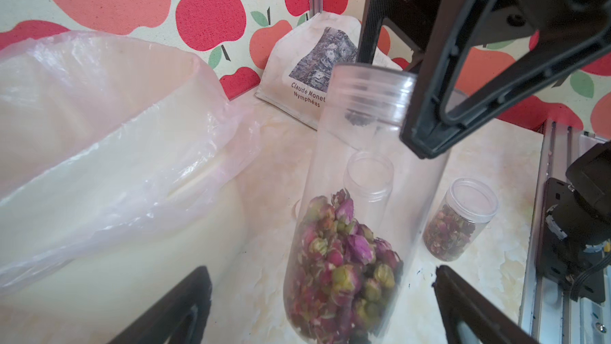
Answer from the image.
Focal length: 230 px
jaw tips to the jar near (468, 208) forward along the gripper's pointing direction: 15 cm
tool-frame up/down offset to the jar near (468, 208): Down 10 cm
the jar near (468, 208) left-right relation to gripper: Right
